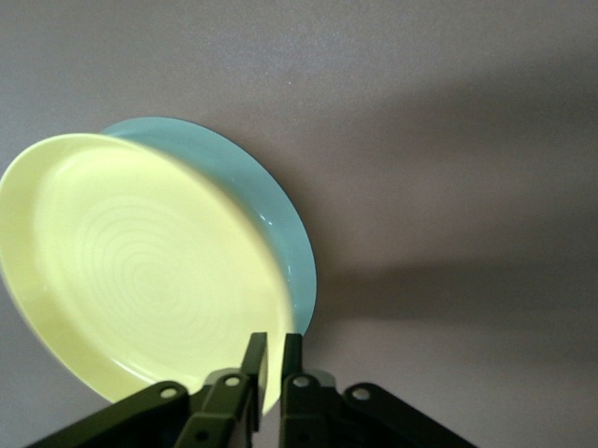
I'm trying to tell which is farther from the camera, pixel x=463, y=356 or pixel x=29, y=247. It would be pixel x=29, y=247.
